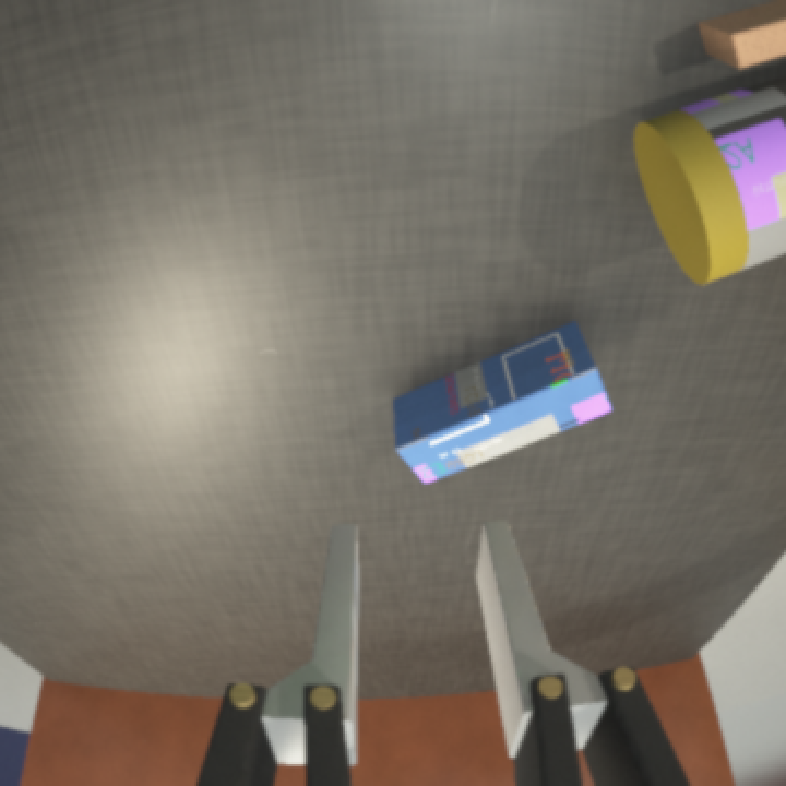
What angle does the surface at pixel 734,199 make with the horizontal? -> Around 22 deg.
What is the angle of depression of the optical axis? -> Around 47 deg.
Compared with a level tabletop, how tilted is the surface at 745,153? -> Around 46 deg.
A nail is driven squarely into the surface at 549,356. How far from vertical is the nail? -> Around 90 deg.
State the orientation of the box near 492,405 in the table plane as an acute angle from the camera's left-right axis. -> Around 29 deg.
